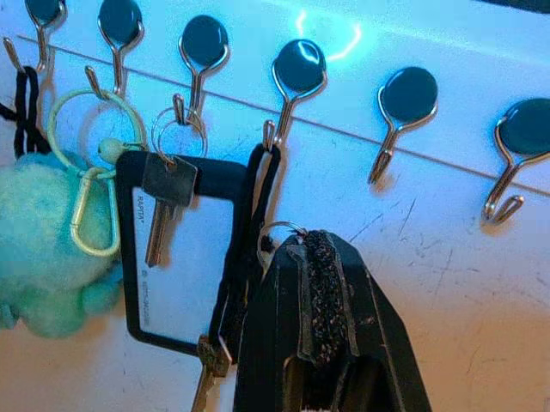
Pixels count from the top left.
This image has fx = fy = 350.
Query: What depth would a depth sensor at the camera report for the spot at pixel x=333, y=196 in millimetres? A rough figure will do. Digits only.
Result: 138
Query: Which is closer to the camera if you compare the spot at pixel x=70, y=164 and the spot at pixel x=366, y=355?
Result: spot at pixel x=366, y=355
Query: Estimate the true distance between the spot at pixel x=179, y=198 and the spot at pixel x=333, y=196. (Unit: millimetres) A rough figure will do. Digits only.
Result: 65
Query: So which is further, the spot at pixel x=258, y=327 or the spot at pixel x=52, y=239?
Result: spot at pixel x=52, y=239
Query: What's the camera depth reading for the spot at pixel x=179, y=198 in millimetres? A rough figure will do. Digits only.
Result: 146
